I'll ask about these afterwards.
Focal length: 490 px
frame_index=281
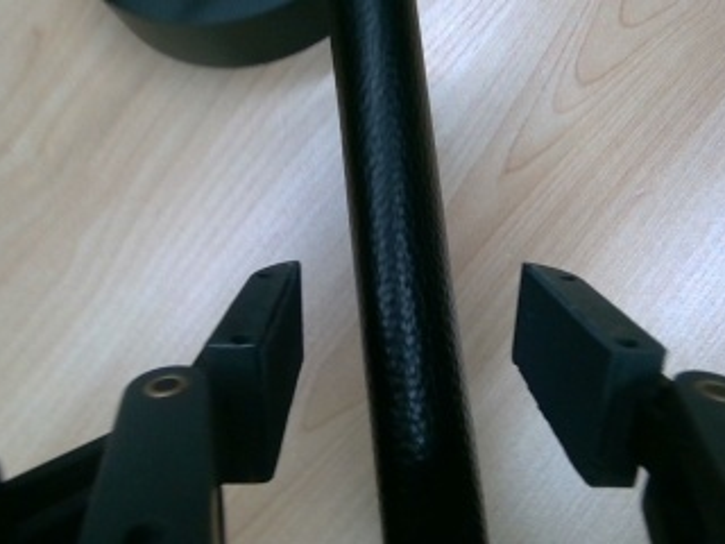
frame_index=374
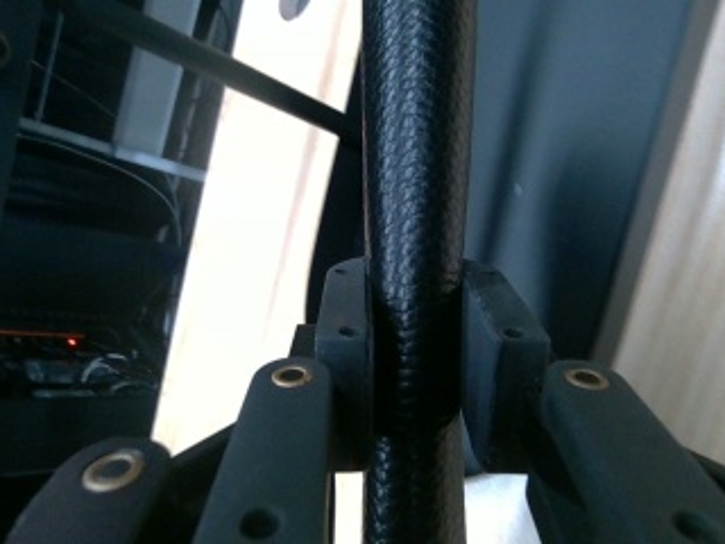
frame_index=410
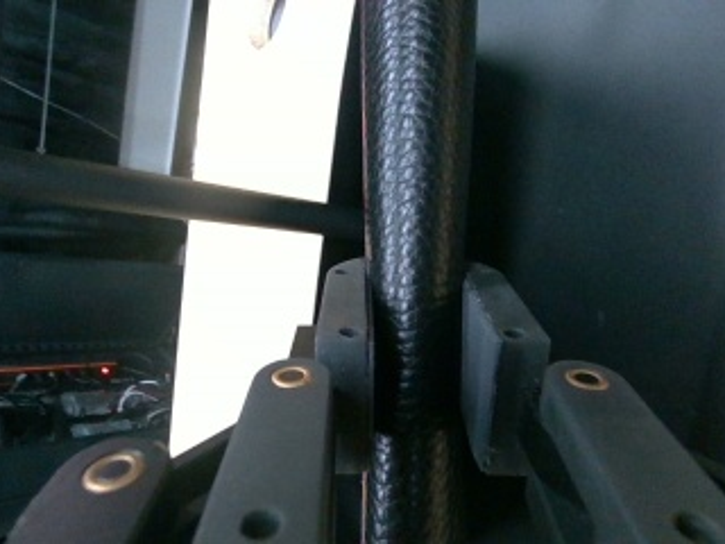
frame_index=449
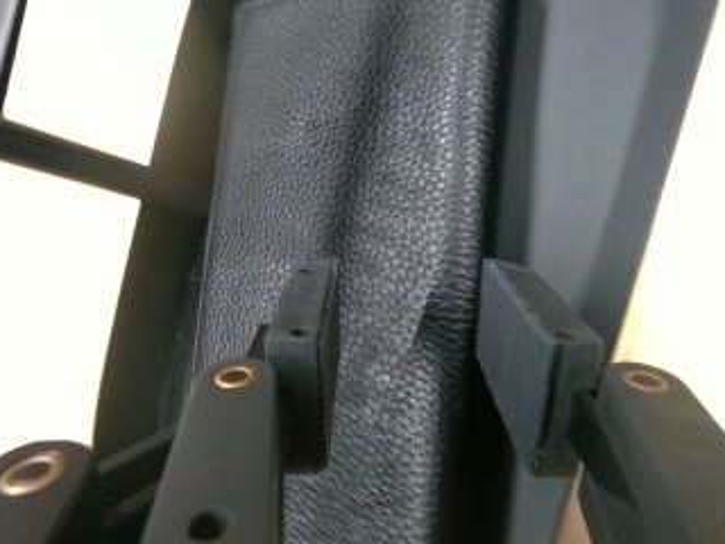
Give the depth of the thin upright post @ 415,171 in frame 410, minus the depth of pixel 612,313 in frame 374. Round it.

-4 inches

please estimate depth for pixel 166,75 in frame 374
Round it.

Approx. 59 inches

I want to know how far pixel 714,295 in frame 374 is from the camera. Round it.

Approx. 7 inches

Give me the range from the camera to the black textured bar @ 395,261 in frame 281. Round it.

Approx. 3 inches

